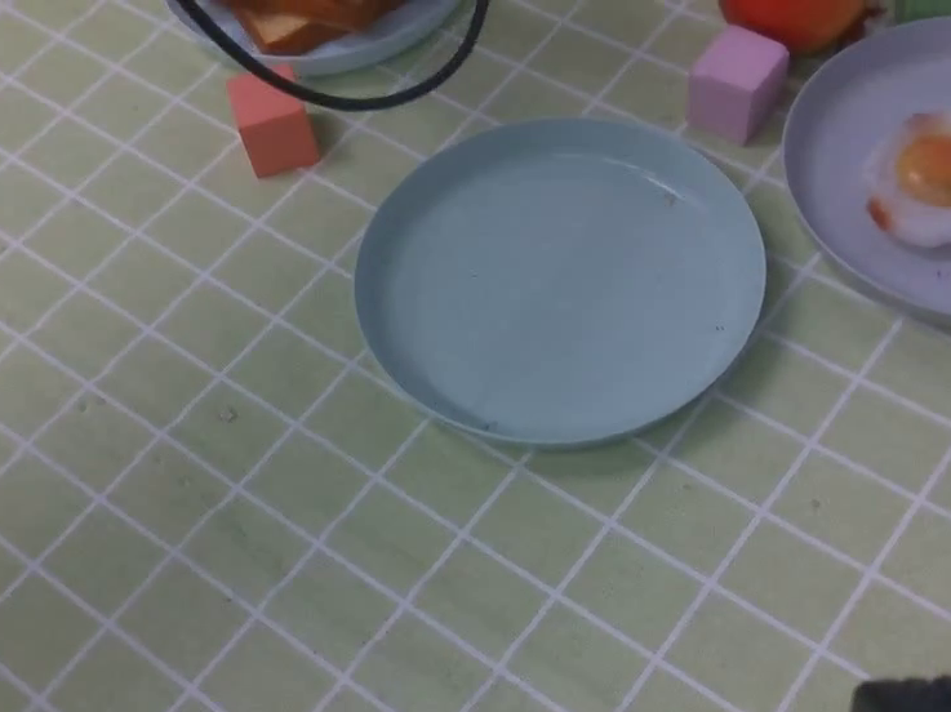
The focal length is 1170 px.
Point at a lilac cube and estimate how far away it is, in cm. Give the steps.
Pixel: (738, 72)
Edges: (693, 67), (775, 100)
Apparent size = √((775 − 693)² + (100 − 67)²) = 88 px
Real size ≈ 4.2 cm
Depth = focal length × real size ÷ apparent size = 1170 × 4.2 ÷ 88 = 55.8 cm
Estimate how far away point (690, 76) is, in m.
0.567
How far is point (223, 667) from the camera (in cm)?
47.6
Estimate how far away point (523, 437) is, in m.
0.497
